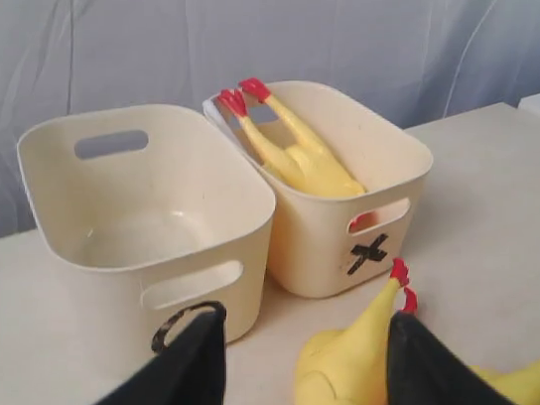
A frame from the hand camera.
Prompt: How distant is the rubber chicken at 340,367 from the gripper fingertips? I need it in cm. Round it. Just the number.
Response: 25

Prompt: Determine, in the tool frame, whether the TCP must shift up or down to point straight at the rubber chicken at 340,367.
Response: down

